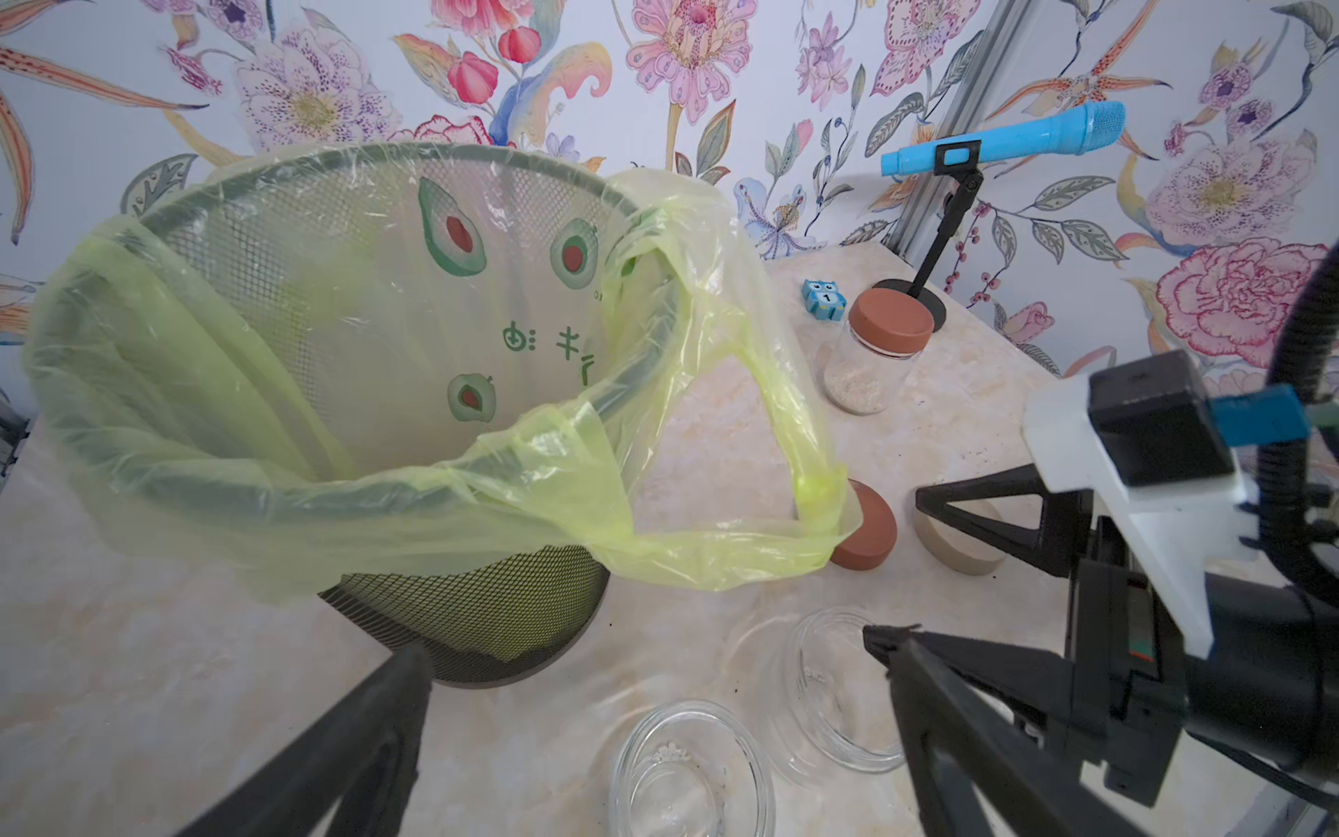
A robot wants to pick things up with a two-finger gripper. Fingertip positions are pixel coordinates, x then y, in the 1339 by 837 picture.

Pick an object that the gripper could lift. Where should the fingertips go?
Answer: [[849, 707], [854, 804]]

